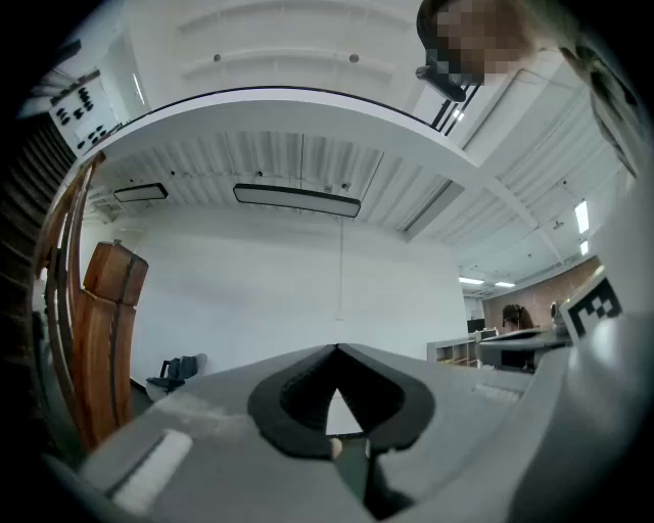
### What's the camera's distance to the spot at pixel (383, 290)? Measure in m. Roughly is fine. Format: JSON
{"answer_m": 1.7}

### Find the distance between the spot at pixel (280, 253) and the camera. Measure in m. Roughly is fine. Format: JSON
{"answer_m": 1.6}

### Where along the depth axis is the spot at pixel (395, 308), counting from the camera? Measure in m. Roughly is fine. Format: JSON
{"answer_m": 1.6}

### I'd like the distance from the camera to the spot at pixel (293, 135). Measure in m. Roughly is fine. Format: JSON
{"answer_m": 1.0}

